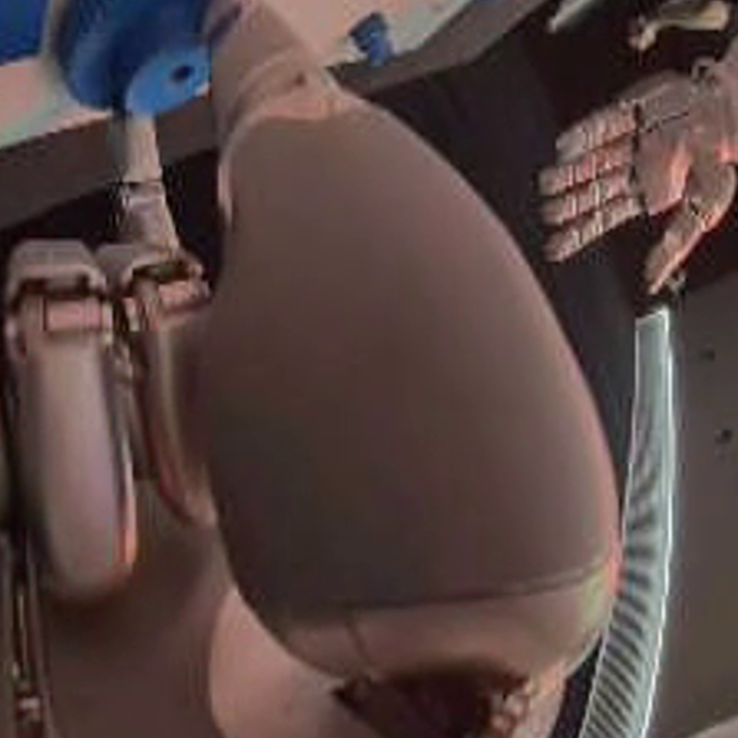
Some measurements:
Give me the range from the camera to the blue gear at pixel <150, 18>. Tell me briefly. I'd say 0.085 m.
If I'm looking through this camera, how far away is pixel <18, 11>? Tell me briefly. I'd estimate 0.041 m.
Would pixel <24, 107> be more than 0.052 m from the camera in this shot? Yes.
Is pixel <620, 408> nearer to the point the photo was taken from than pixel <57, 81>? No.
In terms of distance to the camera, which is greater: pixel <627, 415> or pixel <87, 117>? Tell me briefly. Pixel <627, 415> lies farther out.
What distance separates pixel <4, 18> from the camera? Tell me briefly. About 0.040 m.
